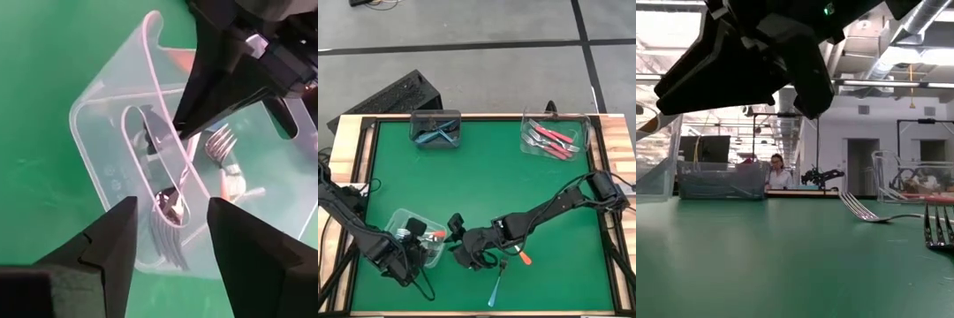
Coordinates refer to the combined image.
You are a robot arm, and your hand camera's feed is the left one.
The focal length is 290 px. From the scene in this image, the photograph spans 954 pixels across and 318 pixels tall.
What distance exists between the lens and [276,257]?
0.207 ft

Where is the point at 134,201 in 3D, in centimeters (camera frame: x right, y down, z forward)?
(-0.9, 1.5, 10.0)

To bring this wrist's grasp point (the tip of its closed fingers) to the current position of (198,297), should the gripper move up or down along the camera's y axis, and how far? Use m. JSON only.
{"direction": "down", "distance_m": 0.085}

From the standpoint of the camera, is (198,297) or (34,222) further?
(198,297)

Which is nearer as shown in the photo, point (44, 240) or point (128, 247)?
point (128, 247)

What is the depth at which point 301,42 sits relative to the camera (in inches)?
5.57

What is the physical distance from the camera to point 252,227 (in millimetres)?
79

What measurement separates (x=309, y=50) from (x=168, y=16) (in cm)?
22.3

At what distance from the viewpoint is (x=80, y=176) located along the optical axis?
0.611 ft

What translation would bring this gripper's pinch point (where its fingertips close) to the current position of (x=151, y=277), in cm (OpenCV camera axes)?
(-1.1, 6.2, 8.5)

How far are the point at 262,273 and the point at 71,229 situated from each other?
0.131 metres

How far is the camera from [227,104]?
0.538 feet

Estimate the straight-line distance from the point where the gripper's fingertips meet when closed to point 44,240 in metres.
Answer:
0.091

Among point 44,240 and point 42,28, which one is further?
point 42,28

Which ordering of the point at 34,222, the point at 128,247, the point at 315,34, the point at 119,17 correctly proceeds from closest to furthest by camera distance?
the point at 128,247 < the point at 315,34 < the point at 34,222 < the point at 119,17

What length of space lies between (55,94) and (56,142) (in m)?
0.036

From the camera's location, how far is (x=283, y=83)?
140 mm

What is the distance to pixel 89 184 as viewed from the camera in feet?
0.619

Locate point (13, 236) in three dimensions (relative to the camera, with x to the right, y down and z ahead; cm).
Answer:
(-7.8, 4.2, 15.0)

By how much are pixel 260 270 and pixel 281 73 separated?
0.345ft

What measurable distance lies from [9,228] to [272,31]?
6.69 inches

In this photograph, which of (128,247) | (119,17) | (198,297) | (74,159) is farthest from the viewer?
(119,17)

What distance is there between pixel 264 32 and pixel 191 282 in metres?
0.172

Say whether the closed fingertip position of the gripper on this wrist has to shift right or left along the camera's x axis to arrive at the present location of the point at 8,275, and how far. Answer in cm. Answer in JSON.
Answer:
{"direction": "left", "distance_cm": 2.4}

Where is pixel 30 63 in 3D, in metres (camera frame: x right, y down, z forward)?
(-0.088, -0.065, 0.191)

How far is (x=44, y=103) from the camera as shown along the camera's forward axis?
188 millimetres

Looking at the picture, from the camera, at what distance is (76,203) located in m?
0.179
